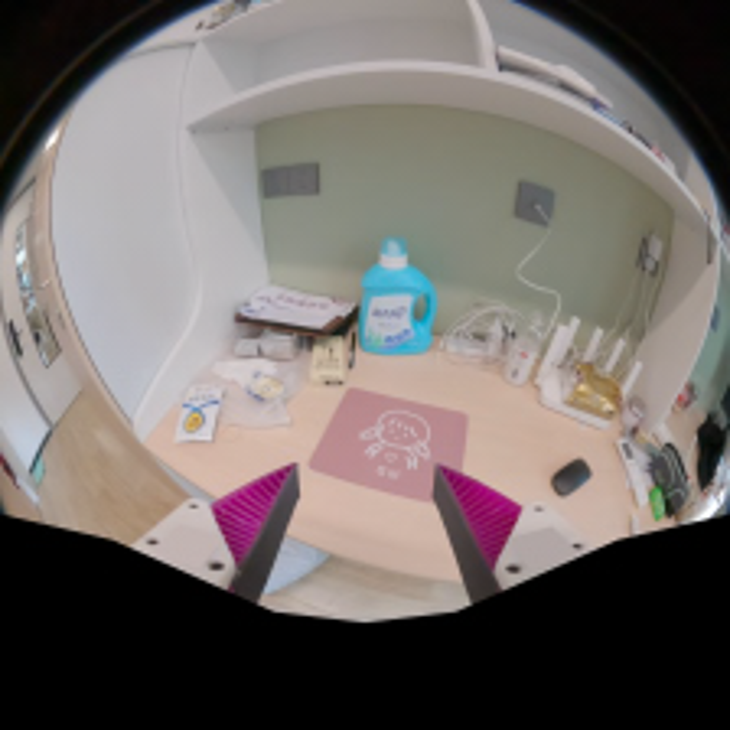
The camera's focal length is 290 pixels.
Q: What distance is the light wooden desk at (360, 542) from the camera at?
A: 36.7 centimeters.
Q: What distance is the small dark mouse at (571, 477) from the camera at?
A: 39.7 centimeters.
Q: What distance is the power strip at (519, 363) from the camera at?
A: 57.5 centimeters.
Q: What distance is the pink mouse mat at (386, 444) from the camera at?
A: 50.6 centimeters.
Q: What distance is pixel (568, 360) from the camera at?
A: 57.4 centimeters.
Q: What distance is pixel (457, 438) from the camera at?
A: 51.5 centimeters.
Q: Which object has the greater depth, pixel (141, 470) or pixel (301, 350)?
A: Pixel (141, 470).
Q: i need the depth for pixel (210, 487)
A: 42.0 centimeters.
